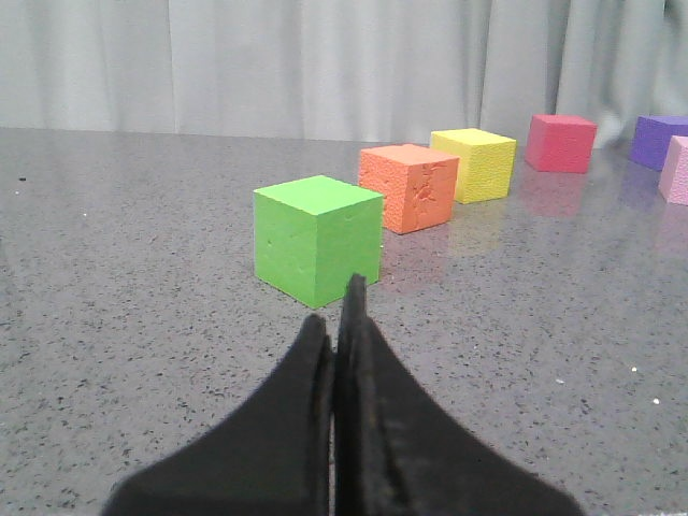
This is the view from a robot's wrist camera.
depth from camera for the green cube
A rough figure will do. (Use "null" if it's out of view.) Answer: 30 cm.
